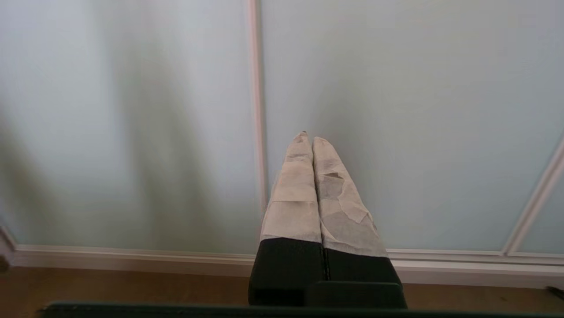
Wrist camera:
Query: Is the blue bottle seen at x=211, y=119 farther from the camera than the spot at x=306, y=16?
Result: Not in the image.
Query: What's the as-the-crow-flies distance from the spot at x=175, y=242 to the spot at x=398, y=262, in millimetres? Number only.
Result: 707
